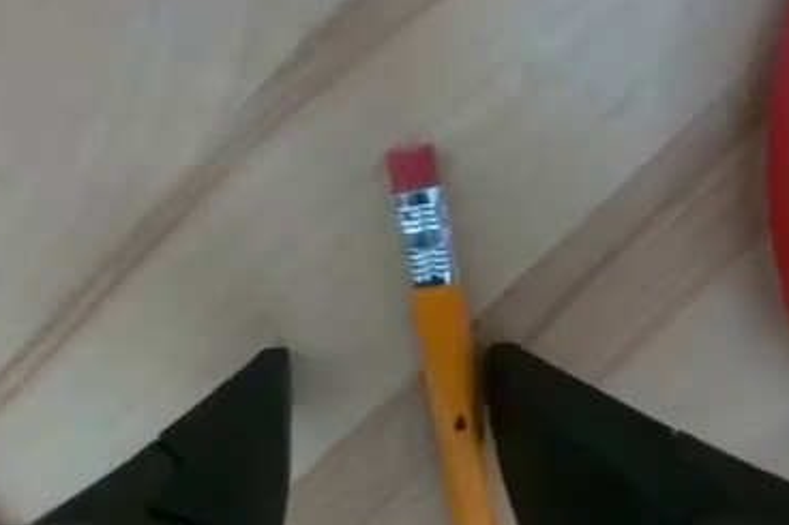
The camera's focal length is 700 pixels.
> What left-right and up-down translation of the end effector aligns it with the metal ferrule at <423, 247>, leaving depth alone, in cm? Leave out the unit. Count right and up as positive.
(0.3, 2.5)
> What's the distance from my viewpoint to the orange pencil at <455, 423>, in cm? Leave out the unit.
9.1
> Need the left-right offset of the orange pencil at <455, 423> wrt the fingertips. (in cm) Leave out the unit. Count right as positive.
0.8
> the depth at the metal ferrule at <423, 247>, in cm? Leave out the unit.
8.9
